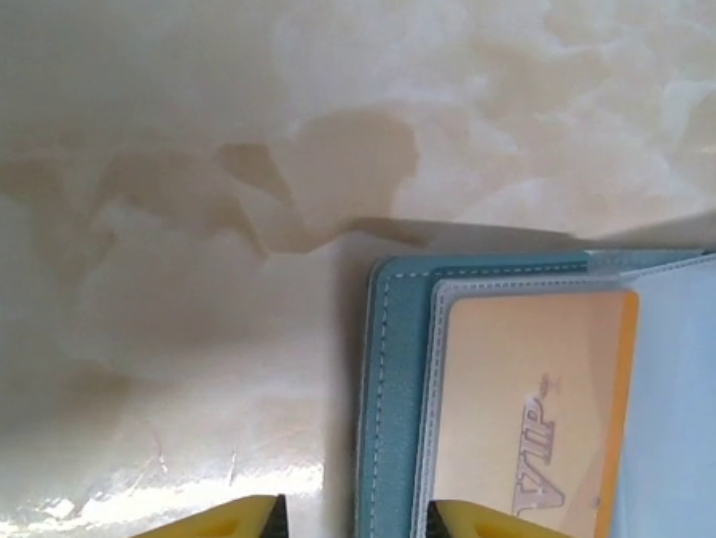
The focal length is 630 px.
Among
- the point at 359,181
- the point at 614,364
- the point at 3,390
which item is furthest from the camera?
the point at 614,364

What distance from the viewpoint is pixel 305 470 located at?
129 mm

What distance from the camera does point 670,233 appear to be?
0.16 metres

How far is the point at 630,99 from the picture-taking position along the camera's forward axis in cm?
15.0

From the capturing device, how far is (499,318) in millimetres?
130

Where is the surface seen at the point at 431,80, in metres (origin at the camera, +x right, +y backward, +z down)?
(0.015, -0.127, -0.037)

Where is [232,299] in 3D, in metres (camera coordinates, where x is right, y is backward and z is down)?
(-0.023, -0.117, 0.006)

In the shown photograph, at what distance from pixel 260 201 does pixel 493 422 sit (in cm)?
6.7

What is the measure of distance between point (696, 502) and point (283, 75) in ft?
0.51

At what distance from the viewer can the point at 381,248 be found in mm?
129

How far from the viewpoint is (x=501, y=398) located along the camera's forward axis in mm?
133

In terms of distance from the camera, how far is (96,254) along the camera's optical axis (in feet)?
0.35

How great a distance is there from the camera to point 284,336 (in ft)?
0.40

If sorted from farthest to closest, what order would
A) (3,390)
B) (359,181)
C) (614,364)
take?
(614,364)
(359,181)
(3,390)

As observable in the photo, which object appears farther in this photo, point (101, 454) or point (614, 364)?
point (614, 364)

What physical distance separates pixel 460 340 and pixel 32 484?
83 millimetres

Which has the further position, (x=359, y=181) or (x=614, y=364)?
(x=614, y=364)

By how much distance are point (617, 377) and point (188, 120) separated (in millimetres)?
111

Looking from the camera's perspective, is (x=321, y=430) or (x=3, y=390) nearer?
(x=3, y=390)

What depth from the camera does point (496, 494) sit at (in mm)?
137

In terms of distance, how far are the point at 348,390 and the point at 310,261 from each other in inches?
1.14

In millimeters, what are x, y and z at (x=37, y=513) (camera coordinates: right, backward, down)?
(-57, -108, 43)
